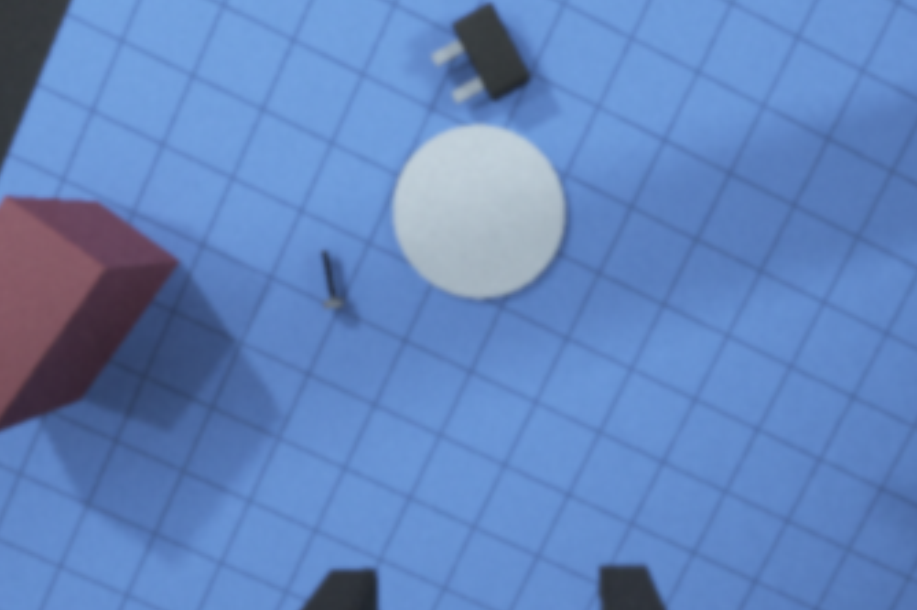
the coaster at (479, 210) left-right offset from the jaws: Left by 2.4 cm
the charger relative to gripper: Left by 1.8 cm; up by 16.5 cm; forward by 24.9 cm
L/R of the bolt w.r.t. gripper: Left
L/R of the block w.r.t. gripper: Left
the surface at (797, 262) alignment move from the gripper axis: Right by 15.5 cm; up by 5.7 cm
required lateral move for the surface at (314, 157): Left
